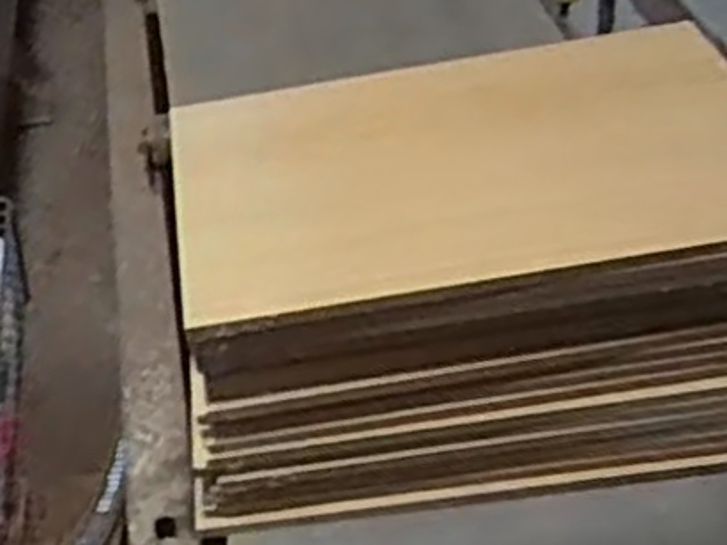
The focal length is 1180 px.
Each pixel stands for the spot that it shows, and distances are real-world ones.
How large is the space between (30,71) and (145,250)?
1.679 metres

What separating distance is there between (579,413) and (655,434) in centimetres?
5.3

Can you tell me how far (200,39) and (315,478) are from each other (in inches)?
24.29

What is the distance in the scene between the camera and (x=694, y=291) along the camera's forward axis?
0.693 m

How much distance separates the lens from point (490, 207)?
2.290 ft

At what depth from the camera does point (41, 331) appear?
1.909 m

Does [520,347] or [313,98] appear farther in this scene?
[313,98]

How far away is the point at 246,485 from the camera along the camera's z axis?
724 millimetres

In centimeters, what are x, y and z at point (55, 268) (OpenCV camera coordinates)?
(-54.7, -0.7, 206.3)

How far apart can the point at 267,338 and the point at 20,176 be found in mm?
1798

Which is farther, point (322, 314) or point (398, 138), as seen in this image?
point (398, 138)

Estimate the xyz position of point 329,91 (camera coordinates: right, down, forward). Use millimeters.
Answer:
(-23, -127, 823)

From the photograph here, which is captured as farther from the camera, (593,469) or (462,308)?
(593,469)

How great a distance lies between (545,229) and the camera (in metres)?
0.678

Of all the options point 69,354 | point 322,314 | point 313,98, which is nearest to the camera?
point 322,314

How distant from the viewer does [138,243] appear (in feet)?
3.603

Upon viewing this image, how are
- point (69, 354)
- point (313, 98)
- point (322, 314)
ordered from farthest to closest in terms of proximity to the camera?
point (69, 354) → point (313, 98) → point (322, 314)

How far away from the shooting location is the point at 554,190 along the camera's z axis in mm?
706

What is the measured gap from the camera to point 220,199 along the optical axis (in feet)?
2.401

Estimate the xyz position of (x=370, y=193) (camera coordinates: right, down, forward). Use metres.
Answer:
(0.004, -0.048, 0.717)

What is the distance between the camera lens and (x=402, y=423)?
720 millimetres

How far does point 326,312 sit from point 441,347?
7.7 centimetres

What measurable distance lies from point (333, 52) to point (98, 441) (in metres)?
0.819
